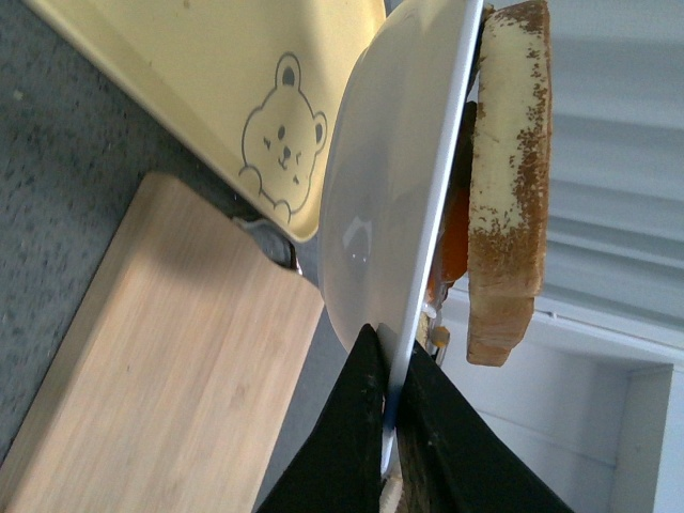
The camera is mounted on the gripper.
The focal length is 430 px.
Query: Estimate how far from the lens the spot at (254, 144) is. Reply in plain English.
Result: The spot at (254, 144) appears at a camera distance of 24.8 cm.
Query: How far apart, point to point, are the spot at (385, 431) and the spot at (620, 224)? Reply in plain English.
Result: As the crow flies, the spot at (385, 431) to the spot at (620, 224) is 74.7 cm.
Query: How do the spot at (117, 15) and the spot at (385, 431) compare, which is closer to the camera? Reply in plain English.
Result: Checking the spot at (117, 15) against the spot at (385, 431), the one with less depth is the spot at (385, 431).
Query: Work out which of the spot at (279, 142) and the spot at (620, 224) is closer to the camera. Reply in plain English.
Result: From the camera's viewpoint, the closer of the spot at (279, 142) and the spot at (620, 224) is the spot at (279, 142).
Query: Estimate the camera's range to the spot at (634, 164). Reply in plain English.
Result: The spot at (634, 164) is at a depth of 53.5 cm.
